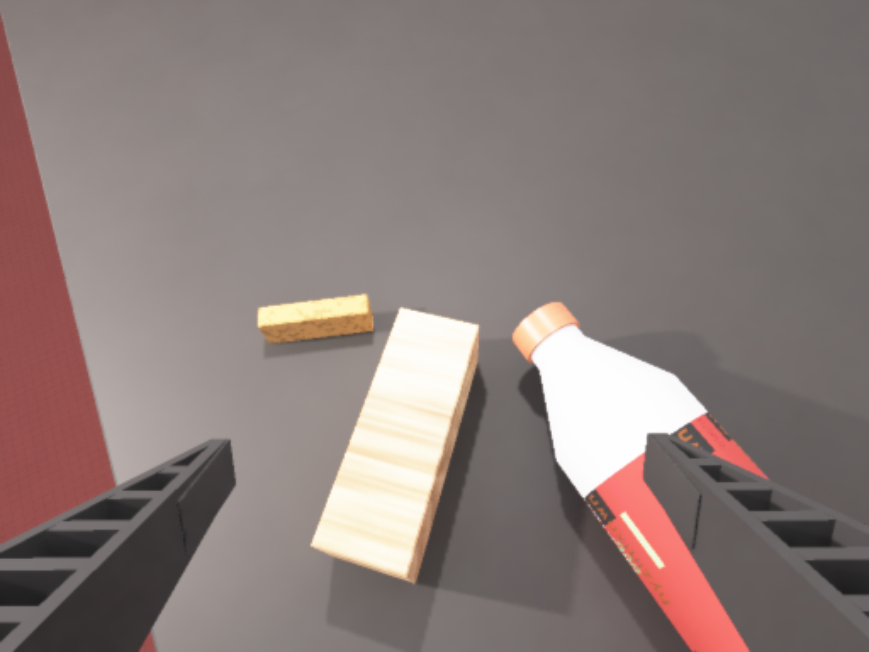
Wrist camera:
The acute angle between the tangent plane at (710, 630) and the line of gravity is 28 degrees.
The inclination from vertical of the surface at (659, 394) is 74 degrees.
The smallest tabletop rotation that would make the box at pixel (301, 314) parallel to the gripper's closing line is 6 degrees.
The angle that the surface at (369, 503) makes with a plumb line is 90 degrees.
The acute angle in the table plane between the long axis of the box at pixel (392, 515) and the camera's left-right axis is 74 degrees.
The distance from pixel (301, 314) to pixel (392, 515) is 0.121 m.
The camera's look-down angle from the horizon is 60 degrees.
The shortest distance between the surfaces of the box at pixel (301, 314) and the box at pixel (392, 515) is 0.022 m.
